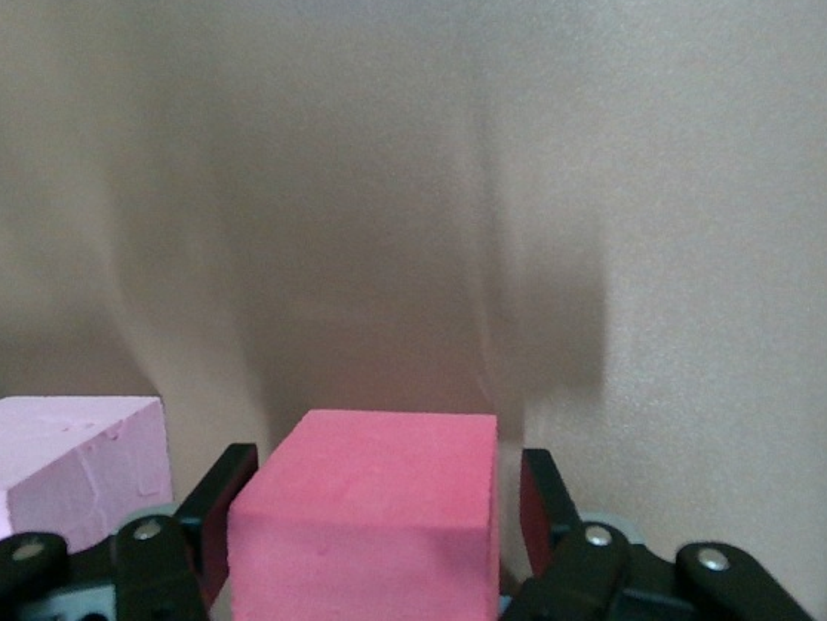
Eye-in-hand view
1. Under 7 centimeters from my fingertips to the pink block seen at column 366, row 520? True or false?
True
